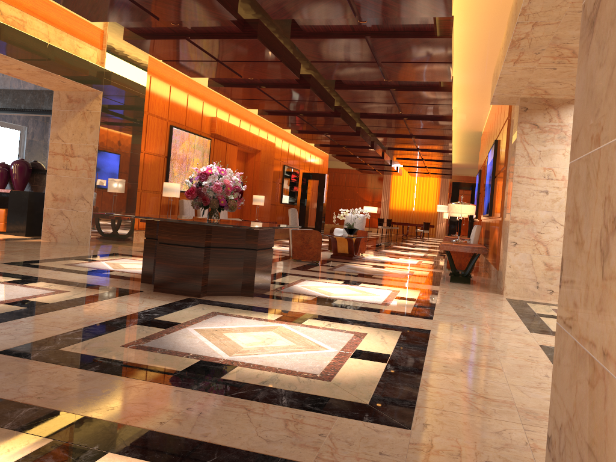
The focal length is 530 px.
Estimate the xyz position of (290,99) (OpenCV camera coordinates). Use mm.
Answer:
(-366, -2352, 11387)

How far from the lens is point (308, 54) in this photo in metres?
8.01

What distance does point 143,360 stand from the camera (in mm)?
3069

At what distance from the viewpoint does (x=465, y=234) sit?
3107 centimetres

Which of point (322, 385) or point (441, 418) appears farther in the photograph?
point (322, 385)

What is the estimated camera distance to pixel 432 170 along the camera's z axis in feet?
80.7

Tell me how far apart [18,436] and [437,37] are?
634cm

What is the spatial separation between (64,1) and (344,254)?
22.5ft

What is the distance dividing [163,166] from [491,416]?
1018 centimetres

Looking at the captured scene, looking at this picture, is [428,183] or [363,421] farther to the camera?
[428,183]

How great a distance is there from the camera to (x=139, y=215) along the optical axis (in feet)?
17.8

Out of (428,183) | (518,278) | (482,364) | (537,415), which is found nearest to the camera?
(537,415)

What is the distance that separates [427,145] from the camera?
16.7m

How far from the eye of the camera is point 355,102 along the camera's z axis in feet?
36.6

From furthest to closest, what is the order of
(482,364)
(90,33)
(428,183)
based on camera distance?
(428,183)
(90,33)
(482,364)

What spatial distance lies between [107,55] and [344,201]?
2433 cm

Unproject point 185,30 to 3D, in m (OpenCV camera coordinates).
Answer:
(-1.76, -2.58, 7.66)

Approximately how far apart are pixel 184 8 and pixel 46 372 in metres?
5.02

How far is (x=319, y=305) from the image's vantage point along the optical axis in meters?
5.32

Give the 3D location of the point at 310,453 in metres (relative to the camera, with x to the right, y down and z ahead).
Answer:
(0.01, 0.94, 2.06)

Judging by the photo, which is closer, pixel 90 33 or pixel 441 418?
pixel 441 418

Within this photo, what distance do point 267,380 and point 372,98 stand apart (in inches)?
336

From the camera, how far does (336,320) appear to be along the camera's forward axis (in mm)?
4647
